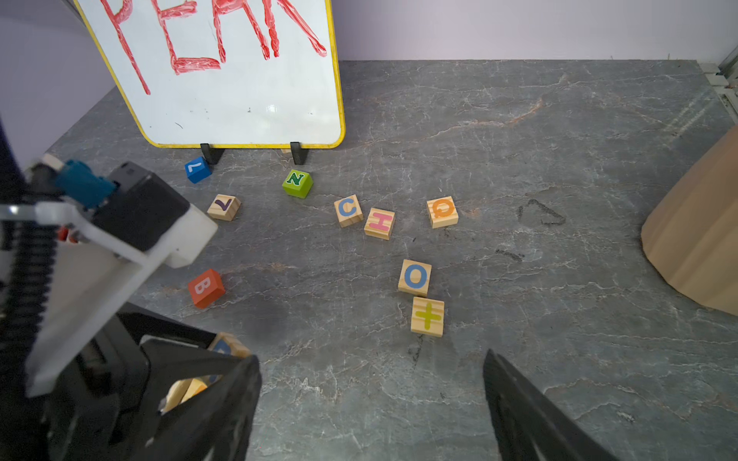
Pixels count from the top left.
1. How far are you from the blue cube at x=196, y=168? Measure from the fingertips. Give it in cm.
41.6 cm.
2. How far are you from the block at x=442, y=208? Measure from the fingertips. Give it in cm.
23.5 cm.
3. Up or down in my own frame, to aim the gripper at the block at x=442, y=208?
Down.
